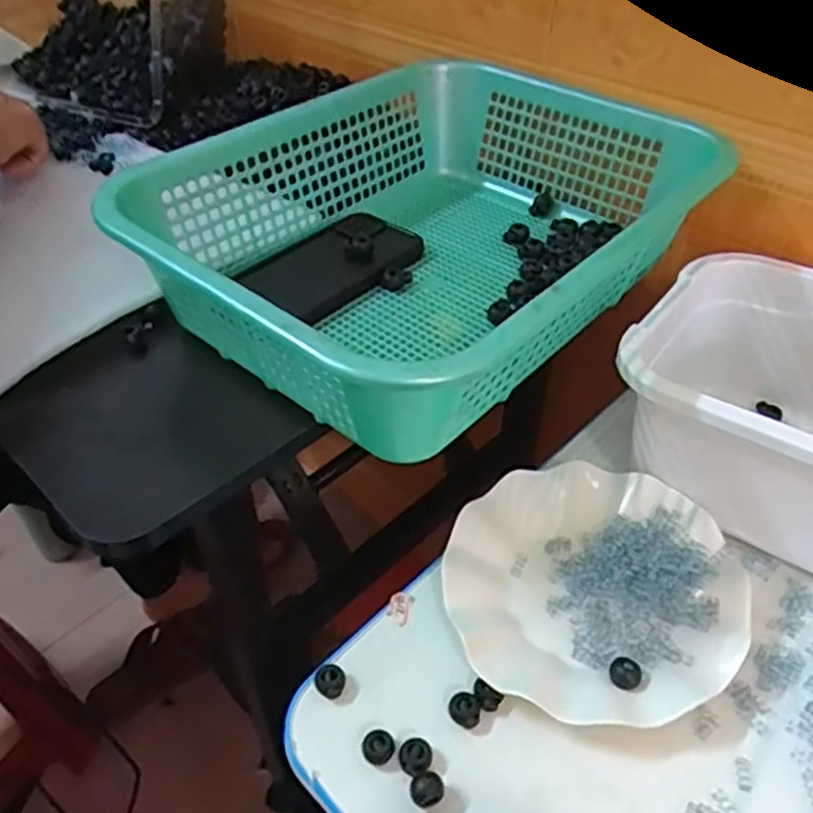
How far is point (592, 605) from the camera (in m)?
0.447
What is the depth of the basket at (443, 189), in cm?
52.0
